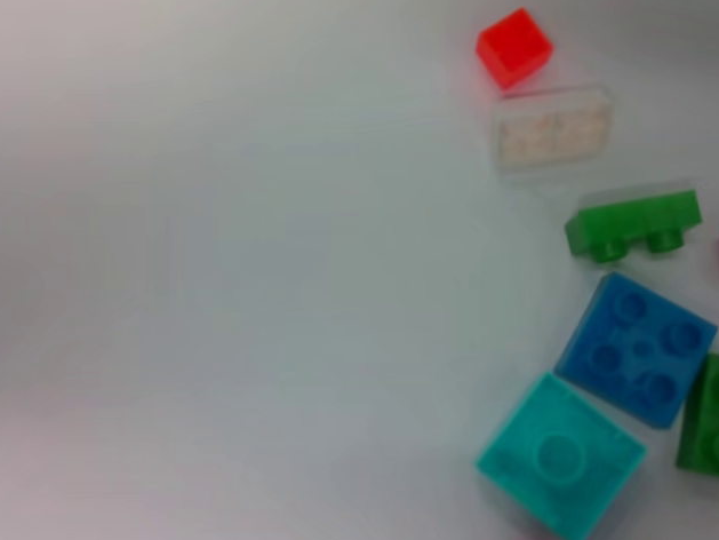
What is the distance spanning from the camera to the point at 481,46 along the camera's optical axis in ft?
0.670

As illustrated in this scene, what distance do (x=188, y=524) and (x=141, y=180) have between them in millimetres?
98

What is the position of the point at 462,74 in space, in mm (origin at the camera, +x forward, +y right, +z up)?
(210, 31, 59)

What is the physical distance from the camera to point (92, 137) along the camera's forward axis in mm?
209

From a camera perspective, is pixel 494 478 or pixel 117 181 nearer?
pixel 494 478

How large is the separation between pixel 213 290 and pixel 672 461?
134 millimetres

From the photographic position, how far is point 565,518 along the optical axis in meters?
0.173

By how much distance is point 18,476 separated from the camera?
0.621 feet

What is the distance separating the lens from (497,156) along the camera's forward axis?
0.202m

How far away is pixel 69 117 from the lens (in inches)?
8.29

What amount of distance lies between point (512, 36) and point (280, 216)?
8.5 centimetres

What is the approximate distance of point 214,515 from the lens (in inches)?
7.33

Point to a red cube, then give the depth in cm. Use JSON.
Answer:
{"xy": [512, 47], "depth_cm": 20.0}

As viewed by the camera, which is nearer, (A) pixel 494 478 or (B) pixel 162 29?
(A) pixel 494 478

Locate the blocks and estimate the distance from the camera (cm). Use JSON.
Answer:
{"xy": [561, 457], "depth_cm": 17.7}

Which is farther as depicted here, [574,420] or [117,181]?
[117,181]

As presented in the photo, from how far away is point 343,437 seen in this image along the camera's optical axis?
0.189 metres

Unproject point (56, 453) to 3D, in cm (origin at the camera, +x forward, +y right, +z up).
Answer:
(19.0, -8.2, -5.0)

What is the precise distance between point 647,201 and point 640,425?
0.061 m
